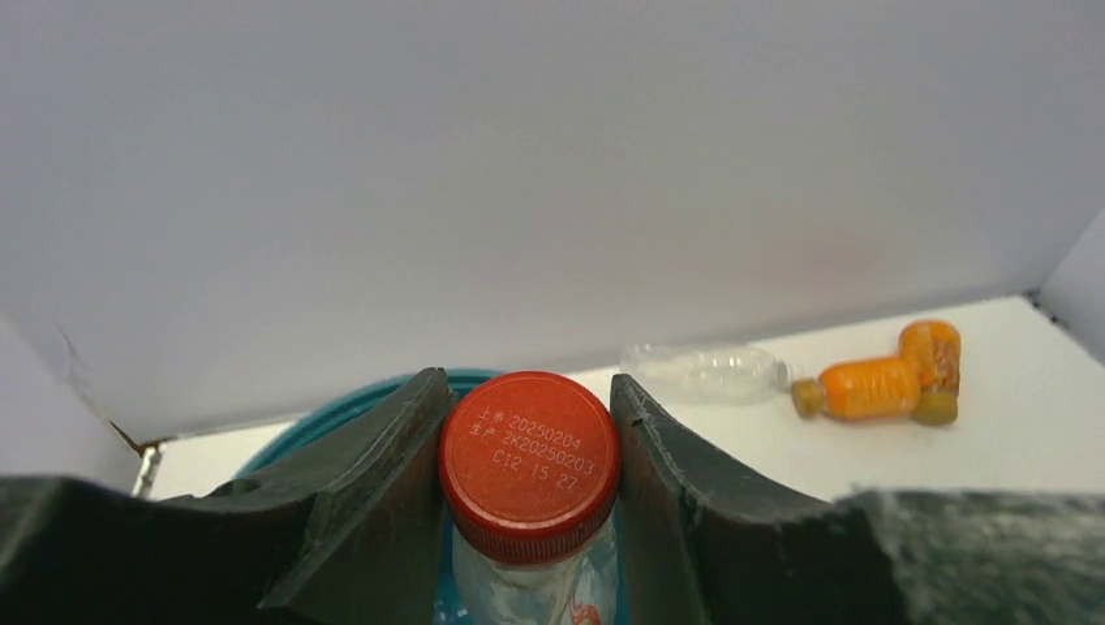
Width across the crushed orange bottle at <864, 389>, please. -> 6.1cm
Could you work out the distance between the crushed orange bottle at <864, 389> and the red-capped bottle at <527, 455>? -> 59.0cm
